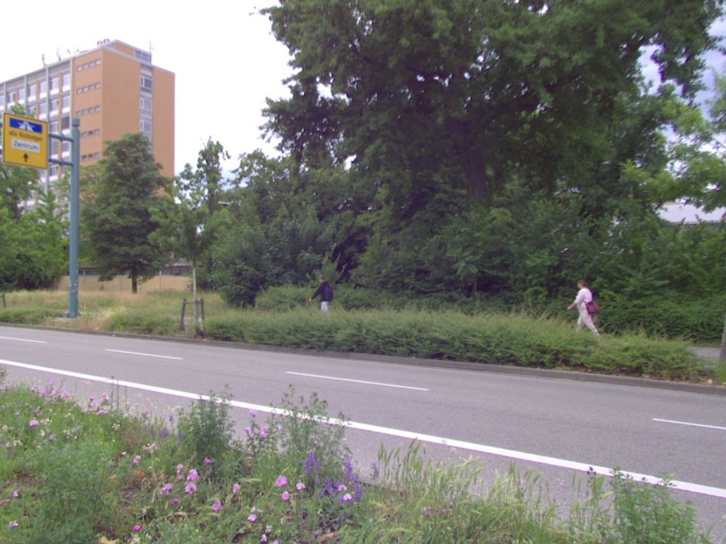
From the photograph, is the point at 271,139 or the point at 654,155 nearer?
the point at 271,139

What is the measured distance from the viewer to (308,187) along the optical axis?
37.9m

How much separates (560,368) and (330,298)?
994 cm

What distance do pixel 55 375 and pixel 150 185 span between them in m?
31.5

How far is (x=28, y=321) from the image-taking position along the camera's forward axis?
77.5 feet

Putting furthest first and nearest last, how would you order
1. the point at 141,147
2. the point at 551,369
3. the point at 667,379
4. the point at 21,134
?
the point at 141,147
the point at 21,134
the point at 551,369
the point at 667,379

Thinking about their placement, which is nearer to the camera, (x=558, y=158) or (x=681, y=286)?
(x=681, y=286)

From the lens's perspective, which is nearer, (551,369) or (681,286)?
(551,369)

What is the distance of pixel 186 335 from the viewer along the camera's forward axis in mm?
18698

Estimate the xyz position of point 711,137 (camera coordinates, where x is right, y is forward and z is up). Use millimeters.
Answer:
(5768, 11384, 2181)

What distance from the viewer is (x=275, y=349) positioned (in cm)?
1576

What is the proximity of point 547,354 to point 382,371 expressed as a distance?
3.08 meters

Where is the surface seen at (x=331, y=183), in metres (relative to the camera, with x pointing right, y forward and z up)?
(-1.85, 36.16, 4.90)

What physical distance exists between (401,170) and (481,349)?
995cm

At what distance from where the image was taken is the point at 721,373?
38.6ft

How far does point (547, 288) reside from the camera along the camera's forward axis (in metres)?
19.3

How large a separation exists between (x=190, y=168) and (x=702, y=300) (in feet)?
111

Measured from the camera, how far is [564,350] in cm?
1217

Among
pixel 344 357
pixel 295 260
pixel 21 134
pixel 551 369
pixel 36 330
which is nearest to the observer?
pixel 551 369

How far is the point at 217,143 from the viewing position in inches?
1735

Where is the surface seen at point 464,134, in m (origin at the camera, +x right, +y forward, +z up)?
(3.59, 23.53, 4.84)

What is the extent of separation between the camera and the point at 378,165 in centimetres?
2190

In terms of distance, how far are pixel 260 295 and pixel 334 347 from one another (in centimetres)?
1506
